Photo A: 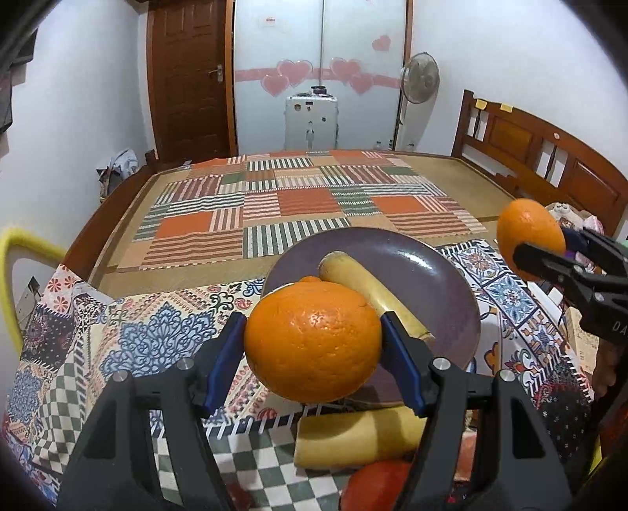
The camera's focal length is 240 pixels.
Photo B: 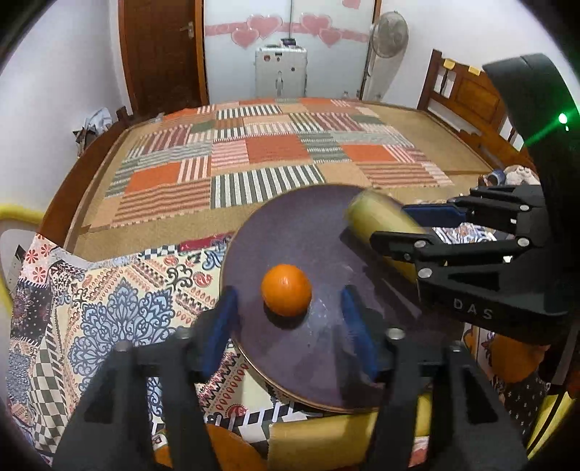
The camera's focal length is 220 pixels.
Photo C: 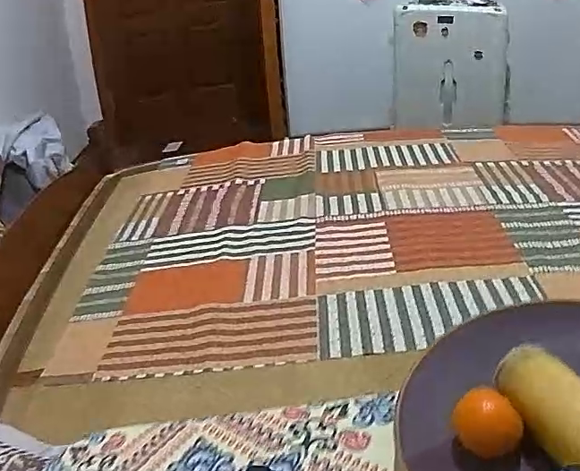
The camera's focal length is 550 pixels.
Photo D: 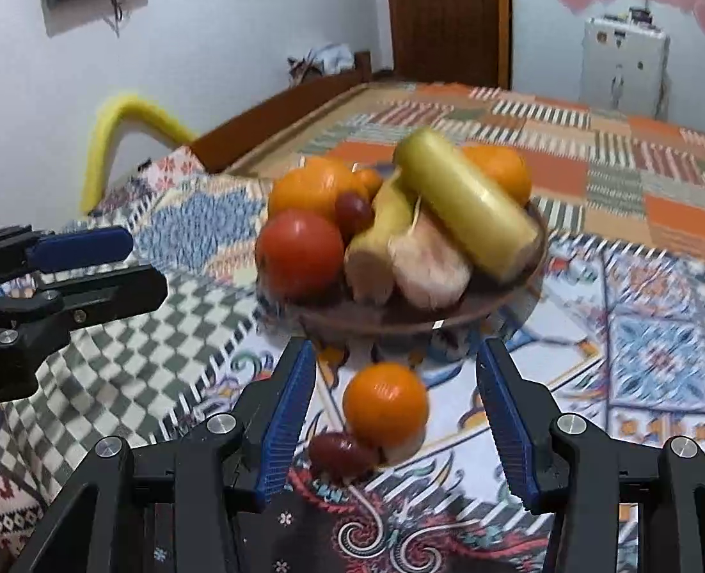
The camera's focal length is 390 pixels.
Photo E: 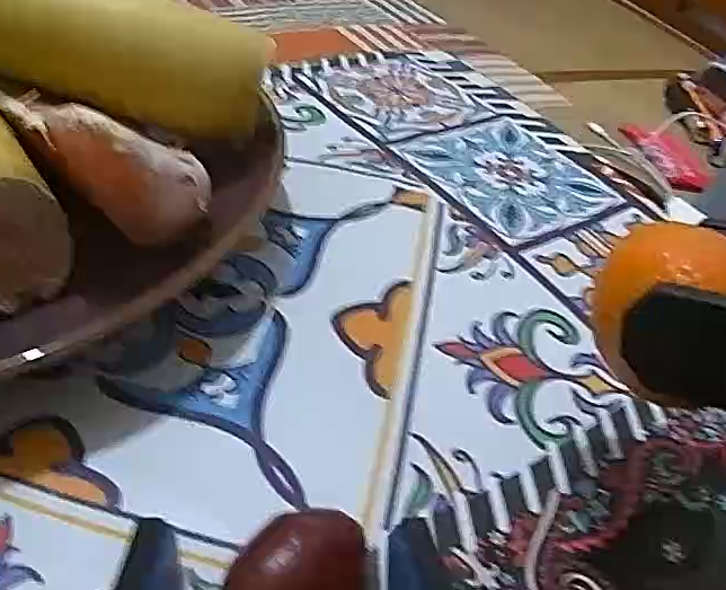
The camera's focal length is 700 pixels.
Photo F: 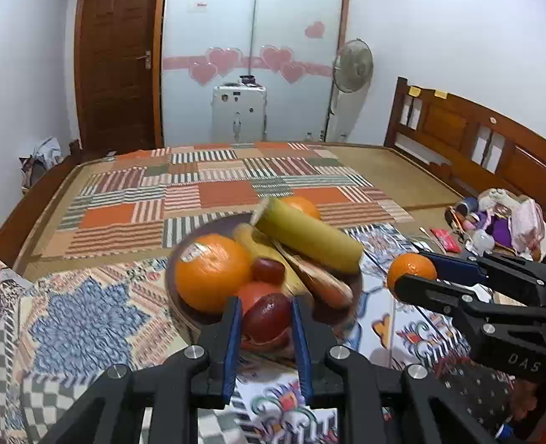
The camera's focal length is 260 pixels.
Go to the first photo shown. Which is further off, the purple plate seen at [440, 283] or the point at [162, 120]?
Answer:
The point at [162, 120].
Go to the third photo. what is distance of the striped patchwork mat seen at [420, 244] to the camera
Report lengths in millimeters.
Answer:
798 millimeters.
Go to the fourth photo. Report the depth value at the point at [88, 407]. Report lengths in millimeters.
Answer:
200 millimeters.
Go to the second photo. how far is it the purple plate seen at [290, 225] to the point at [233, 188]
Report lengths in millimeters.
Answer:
380 millimeters.
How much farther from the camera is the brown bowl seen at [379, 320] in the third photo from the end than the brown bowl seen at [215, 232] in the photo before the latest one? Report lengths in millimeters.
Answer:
45 millimeters.
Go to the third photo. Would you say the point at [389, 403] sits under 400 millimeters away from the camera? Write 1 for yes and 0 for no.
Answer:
1
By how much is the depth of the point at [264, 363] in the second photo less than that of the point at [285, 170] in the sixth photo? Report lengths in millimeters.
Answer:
912 millimeters.
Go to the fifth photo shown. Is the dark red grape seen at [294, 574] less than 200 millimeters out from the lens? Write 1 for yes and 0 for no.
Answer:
1
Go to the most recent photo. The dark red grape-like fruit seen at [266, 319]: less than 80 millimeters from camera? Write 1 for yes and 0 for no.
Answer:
0
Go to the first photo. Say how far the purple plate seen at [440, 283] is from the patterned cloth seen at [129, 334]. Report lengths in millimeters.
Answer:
317 millimeters.
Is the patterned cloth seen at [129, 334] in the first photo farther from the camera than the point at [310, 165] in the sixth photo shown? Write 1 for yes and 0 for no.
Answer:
0
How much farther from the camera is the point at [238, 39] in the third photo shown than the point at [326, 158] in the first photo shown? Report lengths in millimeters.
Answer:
1443 millimeters.
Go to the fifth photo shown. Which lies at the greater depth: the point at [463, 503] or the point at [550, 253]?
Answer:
The point at [550, 253].
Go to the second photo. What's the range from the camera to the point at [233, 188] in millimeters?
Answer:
528 millimeters.
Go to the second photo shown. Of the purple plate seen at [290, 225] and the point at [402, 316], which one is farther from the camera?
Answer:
The purple plate seen at [290, 225].
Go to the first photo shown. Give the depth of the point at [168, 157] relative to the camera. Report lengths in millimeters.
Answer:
2169 millimeters.
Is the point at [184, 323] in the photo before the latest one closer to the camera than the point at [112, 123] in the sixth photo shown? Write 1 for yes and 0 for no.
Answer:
1
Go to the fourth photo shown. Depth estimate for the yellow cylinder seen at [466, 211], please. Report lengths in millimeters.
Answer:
204 millimeters.
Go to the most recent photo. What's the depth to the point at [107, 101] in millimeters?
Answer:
1968 millimeters.
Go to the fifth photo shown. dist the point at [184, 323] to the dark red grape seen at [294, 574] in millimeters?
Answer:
81 millimeters.
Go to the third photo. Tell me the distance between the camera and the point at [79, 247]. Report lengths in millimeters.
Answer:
970 millimeters.
